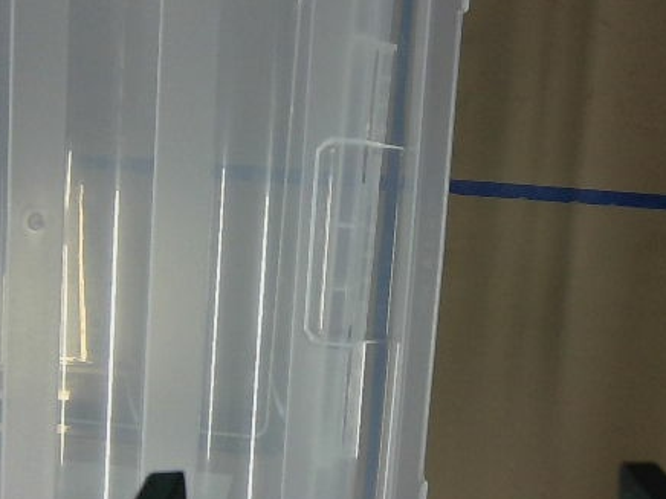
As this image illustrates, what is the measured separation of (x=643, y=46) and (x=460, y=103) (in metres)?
0.126

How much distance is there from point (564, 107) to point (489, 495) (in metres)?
0.272

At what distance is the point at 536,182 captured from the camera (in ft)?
1.532

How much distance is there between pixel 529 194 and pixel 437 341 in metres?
0.117

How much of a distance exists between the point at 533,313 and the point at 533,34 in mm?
186

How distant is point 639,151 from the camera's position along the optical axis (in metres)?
0.463

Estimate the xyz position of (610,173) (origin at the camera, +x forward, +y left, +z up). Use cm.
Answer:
(46.5, -18.5, 5.1)

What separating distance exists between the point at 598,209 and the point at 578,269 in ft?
0.139

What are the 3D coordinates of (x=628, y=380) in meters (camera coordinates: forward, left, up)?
(0.484, -0.203, -0.090)

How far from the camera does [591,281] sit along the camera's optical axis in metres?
0.475

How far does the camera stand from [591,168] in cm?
46.5

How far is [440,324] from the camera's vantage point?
481 millimetres

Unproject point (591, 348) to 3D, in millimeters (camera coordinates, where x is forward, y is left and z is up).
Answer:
(482, -177, -68)

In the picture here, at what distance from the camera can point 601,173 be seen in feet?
1.527

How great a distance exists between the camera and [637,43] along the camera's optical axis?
453mm

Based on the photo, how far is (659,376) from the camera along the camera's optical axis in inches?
19.01

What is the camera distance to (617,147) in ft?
1.518

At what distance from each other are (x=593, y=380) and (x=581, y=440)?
0.141 feet
